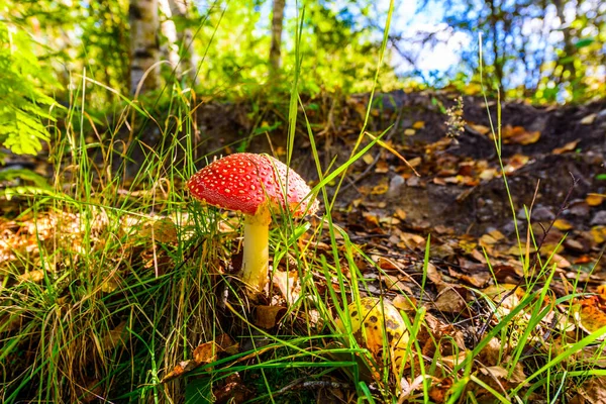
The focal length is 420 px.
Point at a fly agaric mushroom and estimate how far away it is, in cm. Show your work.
Location: (253, 201)
Opposite edges: (238, 153), (264, 287)
Span in the image = √((264 - 238)² + (287 - 153)²) = 136 px
True span ≈ 11.5 cm
Depth = focal length × true span / span in the image = 420 × 11.5 / 136 = 35.5 cm
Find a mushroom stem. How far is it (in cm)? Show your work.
Location: (257, 250)
Opposite edges: (253, 296), (260, 209)
Span in the image = √((260 - 253)² + (296 - 209)²) = 87 px
True span ≈ 8.0 cm
Depth = focal length × true span / span in the image = 420 × 8.0 / 87 = 38.6 cm
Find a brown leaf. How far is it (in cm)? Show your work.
Location: (197, 361)
Opposite edges: (161, 382), (229, 338)
Span in the image = √((229 - 161)² + (382 - 338)²) = 81 px
True span ≈ 6.2 cm
Depth = focal length × true span / span in the image = 420 × 6.2 / 81 = 32.1 cm
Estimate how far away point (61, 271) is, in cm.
40.3
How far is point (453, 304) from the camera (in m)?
0.412
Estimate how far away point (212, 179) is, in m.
0.351
